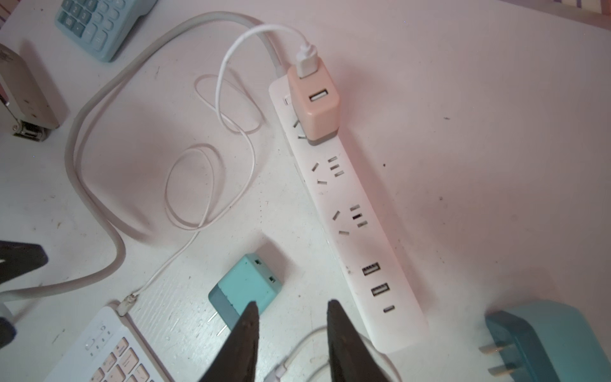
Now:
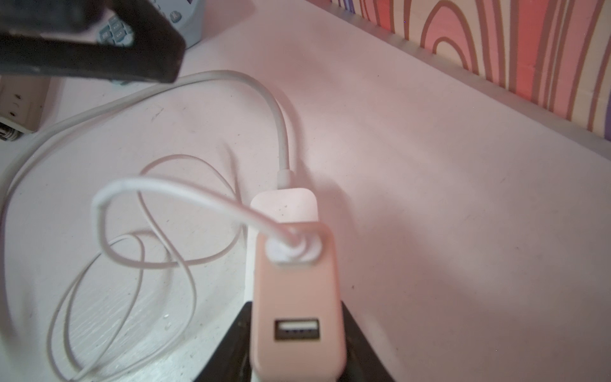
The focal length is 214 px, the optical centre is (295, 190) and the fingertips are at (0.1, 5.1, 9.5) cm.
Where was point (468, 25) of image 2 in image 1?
out of view
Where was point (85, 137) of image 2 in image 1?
[109, 113]
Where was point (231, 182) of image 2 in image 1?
[242, 91]
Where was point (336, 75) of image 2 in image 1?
out of view
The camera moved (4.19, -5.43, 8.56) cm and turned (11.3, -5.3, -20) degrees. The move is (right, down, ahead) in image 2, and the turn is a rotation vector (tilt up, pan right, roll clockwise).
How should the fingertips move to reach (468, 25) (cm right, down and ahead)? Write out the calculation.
Same point in image 1: out of view, so can't triangulate
Depth by eye ≈ 18.2 cm
Right of the camera ≈ 14.8 cm
Down from the camera ≈ -13.2 cm
Offset = (right, down, depth) - fingertips = (14.8, -13.2, 18.2) - (0.1, 5.1, 9.5) = (14.7, -18.3, 8.7) cm
Is that point where the fingertips would close? no
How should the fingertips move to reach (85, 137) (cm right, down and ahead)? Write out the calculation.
Same point in image 1: (109, 113)
Lens distortion: small
Without the rotation = (109, 113) rotated by (-11.3, 5.3, 20) degrees = (177, 113)
Parallax in x = 177 - 85 = 92 px
Pixels from centre = 177 - 295 = -118 px
Depth = (focal length × move right - pixels from centre × move ahead) / parallax = (214 × 4.19 - (-118) × 8.56) / 92 = (896.66 - (-1010.08)) / 92 = 1906.74 / 92 = 20.7 cm
Right of the camera ≈ -20.4 cm
Down from the camera ≈ -4.8 cm
Offset = (right, down, depth) - fingertips = (-20.4, -4.8, 20.7) - (0.1, 5.1, 9.5) = (-20.5, -9.9, 11.2) cm
Is that point where the fingertips would close? no
